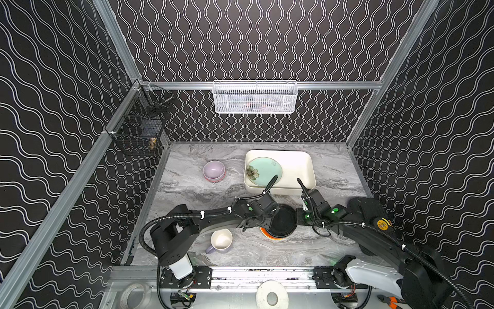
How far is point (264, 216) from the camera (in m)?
0.725
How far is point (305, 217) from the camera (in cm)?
73.7
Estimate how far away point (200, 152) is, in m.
1.179
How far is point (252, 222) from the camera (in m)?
0.618
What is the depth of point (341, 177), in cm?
107.2
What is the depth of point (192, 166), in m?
1.110
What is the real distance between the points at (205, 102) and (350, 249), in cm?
100.1
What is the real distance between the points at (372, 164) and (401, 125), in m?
0.259
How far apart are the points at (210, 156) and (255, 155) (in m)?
0.276
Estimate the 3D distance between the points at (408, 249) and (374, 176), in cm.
66.8
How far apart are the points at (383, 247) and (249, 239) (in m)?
0.523
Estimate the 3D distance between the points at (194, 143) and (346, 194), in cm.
93.3
